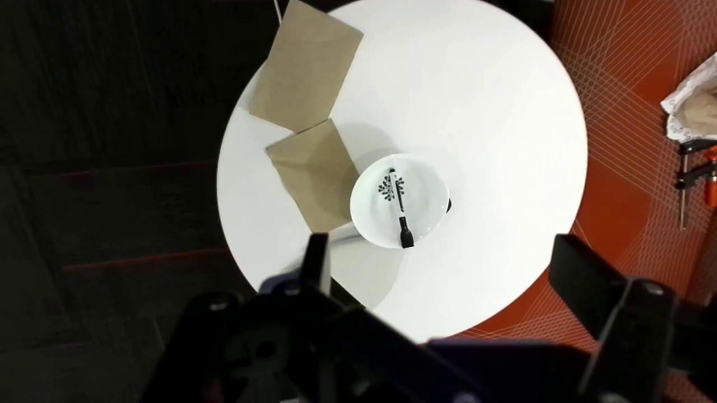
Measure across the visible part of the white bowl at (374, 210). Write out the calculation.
Real size ≈ 14.2 cm
Opposite edges: (361, 234), (433, 168)
Size in pixels = √((433 - 361)² + (234 - 168)²) = 98 px
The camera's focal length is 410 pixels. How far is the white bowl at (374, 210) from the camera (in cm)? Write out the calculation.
Distance = focal length · real size / size in pixels = 410 · 14.2 / 98 = 59.4 cm
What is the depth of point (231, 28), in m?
1.139
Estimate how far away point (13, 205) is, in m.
1.238
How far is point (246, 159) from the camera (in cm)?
58.8
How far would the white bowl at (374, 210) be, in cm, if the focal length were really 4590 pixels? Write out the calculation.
Distance = focal length · real size / size in pixels = 4590 · 14.2 / 98 = 665.1 cm
